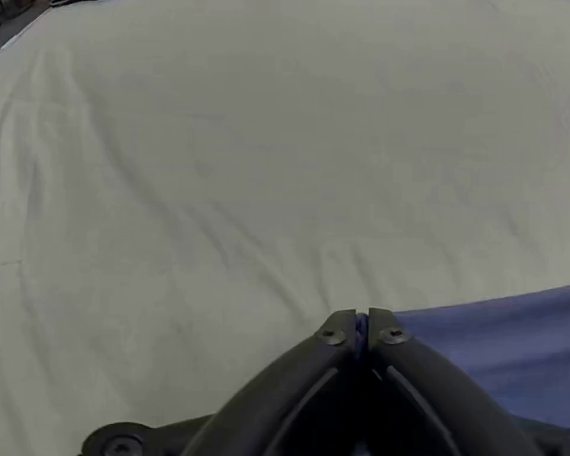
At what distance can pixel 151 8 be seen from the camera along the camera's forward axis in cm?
47.1

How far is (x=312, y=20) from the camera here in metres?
0.399

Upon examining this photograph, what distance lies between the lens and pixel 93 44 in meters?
0.414

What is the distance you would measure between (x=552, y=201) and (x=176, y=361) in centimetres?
29.8

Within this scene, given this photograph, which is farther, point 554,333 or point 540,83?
point 540,83

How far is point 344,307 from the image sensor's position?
7.82 inches

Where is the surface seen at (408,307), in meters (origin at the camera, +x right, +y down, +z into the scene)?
(0.073, 0.050, 0.193)

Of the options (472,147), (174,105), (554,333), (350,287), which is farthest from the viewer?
(174,105)

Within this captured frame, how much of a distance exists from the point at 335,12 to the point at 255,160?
30.6cm

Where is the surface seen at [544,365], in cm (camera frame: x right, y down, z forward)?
(12.2, 7.6, 12.6)

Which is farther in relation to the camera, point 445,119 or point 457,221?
point 445,119

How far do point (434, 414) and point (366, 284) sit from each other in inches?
5.32

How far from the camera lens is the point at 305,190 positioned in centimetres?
24.5

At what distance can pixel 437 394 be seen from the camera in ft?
0.239

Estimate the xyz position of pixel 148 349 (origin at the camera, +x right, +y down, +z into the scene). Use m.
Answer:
(-0.085, 0.076, 0.195)

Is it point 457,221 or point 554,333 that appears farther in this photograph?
point 457,221

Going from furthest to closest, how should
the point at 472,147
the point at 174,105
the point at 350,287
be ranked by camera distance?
1. the point at 174,105
2. the point at 472,147
3. the point at 350,287

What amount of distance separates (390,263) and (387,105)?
0.527 feet

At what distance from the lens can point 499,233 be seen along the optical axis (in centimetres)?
20.9

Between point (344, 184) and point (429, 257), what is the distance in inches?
3.24

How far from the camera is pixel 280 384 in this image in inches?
3.33

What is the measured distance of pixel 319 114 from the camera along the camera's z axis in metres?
0.288

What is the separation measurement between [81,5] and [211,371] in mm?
747
